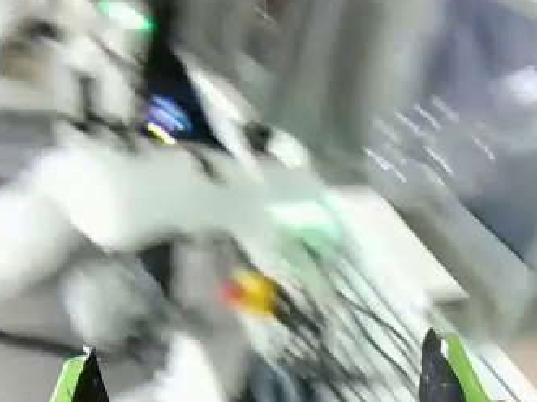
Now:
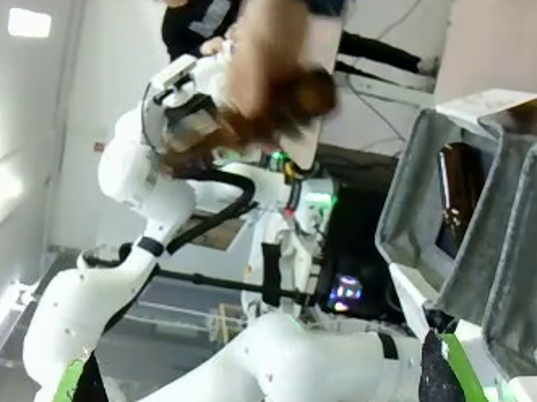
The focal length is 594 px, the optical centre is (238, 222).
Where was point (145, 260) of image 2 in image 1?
out of view
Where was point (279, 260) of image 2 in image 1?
[87, 83]
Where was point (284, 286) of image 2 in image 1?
[94, 110]
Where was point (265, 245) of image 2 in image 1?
[71, 69]
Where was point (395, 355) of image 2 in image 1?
[210, 174]
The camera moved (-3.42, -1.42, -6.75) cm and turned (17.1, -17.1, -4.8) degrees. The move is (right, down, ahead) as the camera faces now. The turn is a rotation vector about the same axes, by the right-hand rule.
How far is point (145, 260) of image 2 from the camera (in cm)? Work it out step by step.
Same point in image 1: out of view, so can't triangulate
Depth by eye ≈ 97.9 cm
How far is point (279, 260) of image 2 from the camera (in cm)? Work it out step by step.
Same point in image 1: (87, 83)
Lens distortion: too large to triangulate
Depth by eye ≈ 213.9 cm
